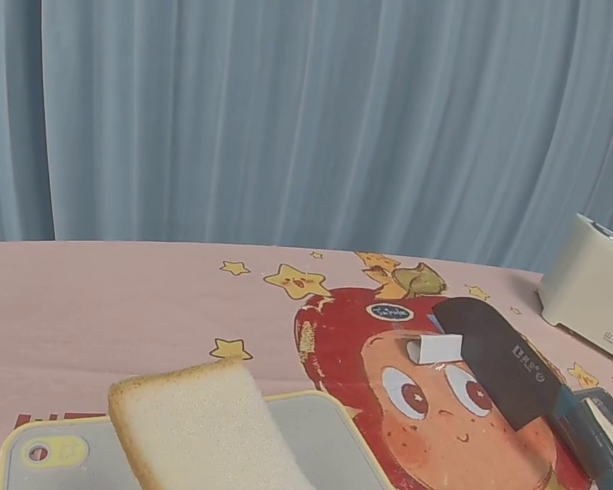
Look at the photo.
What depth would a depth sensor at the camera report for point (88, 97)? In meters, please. 0.782
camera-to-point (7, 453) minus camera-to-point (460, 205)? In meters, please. -1.199
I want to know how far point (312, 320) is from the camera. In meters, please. 0.402
